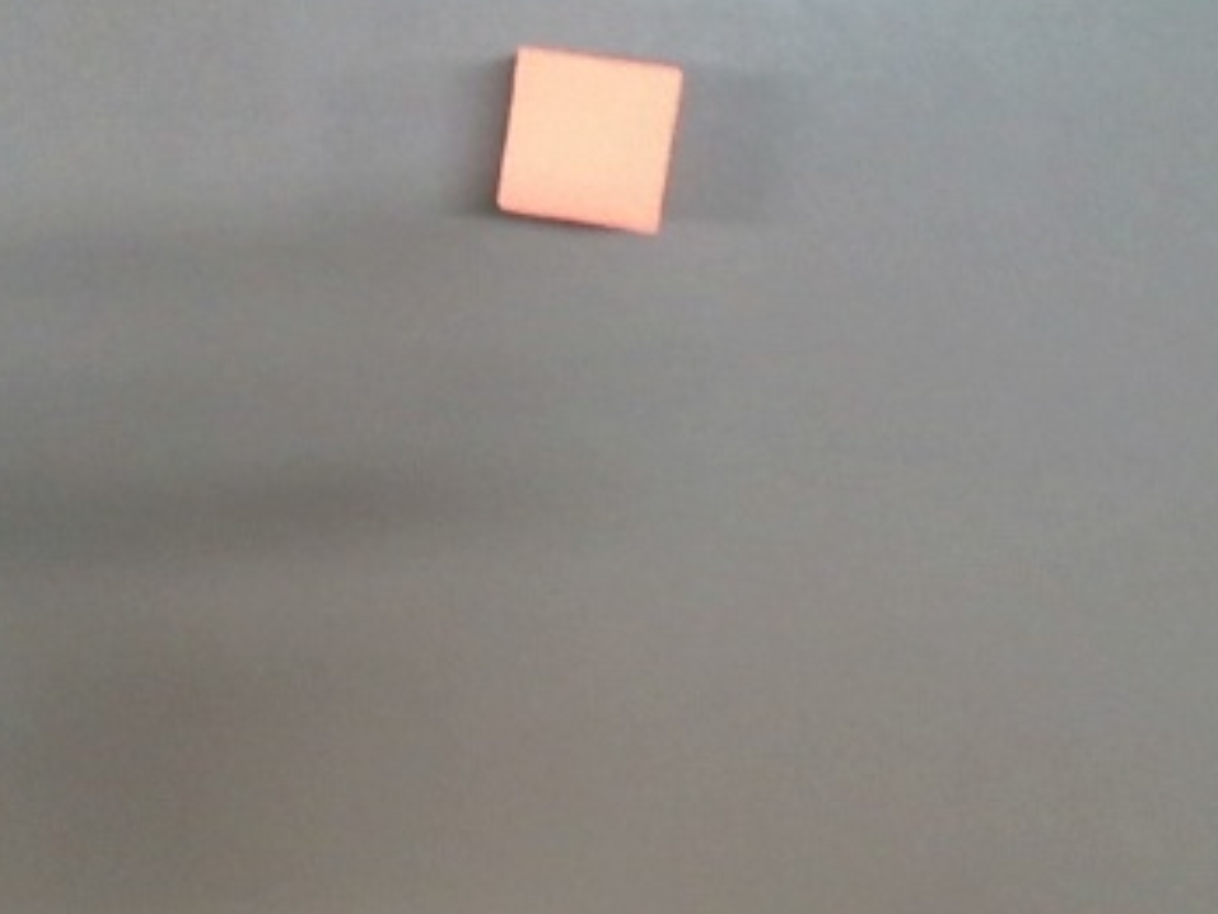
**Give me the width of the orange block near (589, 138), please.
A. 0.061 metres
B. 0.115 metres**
A

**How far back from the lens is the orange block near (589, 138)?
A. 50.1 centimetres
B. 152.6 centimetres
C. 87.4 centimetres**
A

